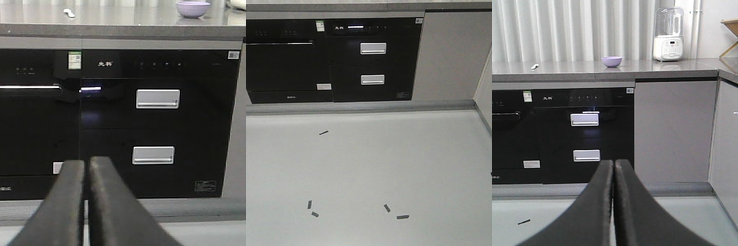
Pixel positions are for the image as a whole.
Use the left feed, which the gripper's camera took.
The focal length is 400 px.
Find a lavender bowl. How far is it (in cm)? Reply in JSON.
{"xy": [192, 9], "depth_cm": 156.5}
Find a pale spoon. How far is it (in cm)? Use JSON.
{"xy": [68, 12], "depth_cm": 163.5}
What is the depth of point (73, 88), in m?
1.47
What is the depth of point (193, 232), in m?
1.62
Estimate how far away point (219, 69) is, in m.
1.49
